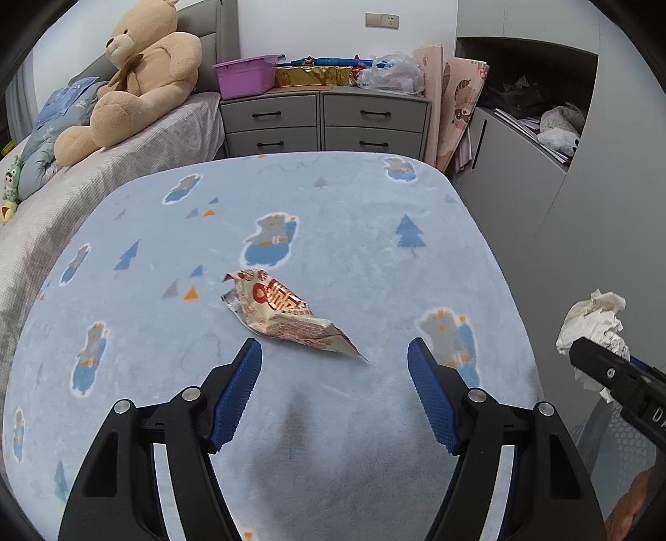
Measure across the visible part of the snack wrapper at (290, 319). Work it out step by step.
Physical span ≈ 3.3 cm
Edge pixels: (277, 337), (304, 301)
Apparent span = √((304 - 277)² + (337 - 301)²) = 45 px
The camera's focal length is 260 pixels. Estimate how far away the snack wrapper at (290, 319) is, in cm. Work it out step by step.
Depth = focal length × physical span / apparent span = 260 × 3.3 / 45 = 19.1 cm
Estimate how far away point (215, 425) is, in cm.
6.3
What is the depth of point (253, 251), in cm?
24.9
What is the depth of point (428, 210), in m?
0.29
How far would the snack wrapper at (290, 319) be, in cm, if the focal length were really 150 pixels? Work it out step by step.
Depth = focal length × physical span / apparent span = 150 × 3.3 / 45 = 11.0 cm
